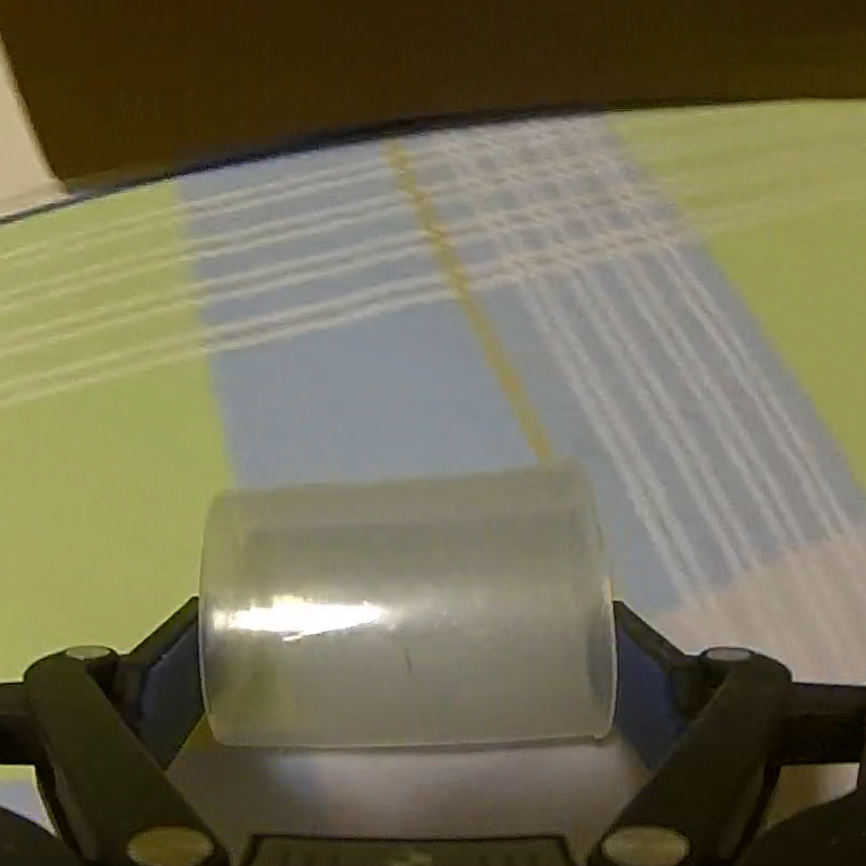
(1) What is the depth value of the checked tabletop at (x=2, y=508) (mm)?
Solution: 182 mm
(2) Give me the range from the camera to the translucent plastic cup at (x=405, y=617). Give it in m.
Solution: 0.134 m
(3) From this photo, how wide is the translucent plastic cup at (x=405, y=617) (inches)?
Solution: 2.0 in
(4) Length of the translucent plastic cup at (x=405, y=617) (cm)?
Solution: 7.1 cm
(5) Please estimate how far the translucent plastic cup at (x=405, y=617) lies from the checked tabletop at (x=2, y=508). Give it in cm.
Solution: 11.1 cm
